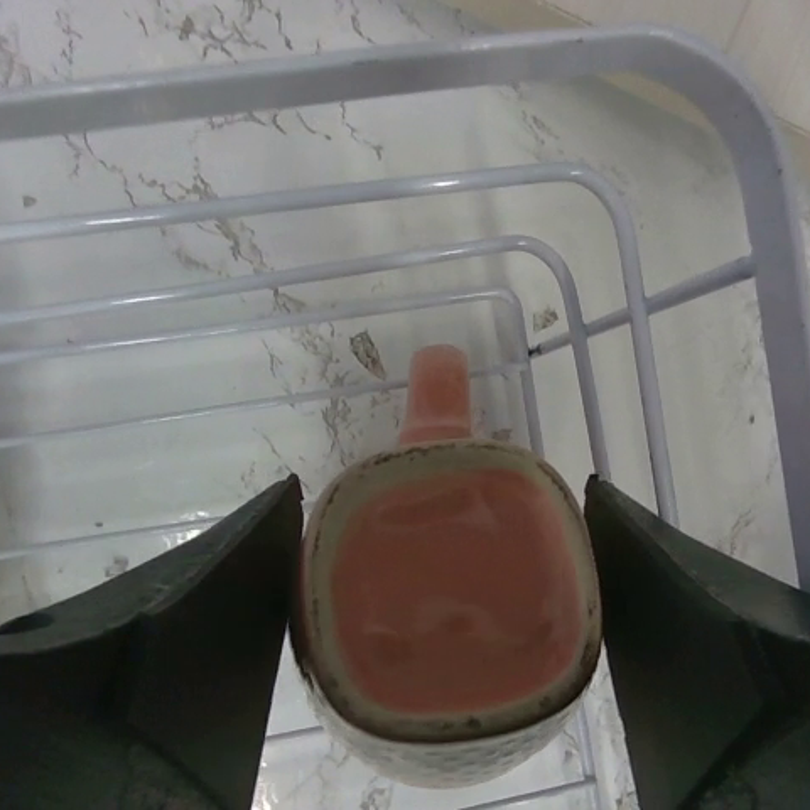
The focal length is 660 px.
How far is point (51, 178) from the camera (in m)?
0.193
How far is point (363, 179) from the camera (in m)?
0.200
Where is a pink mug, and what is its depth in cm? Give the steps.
Pixel: (448, 606)
Opposite edges: (349, 750), (540, 461)
Span in the image = sqrt((540 - 349)**2 + (750 - 461)**2) = 346 px
True span ~ 5.5 cm
Depth = focal length * true span / span in the image = 660 * 5.5 / 346 = 10.5 cm
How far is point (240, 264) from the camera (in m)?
0.197
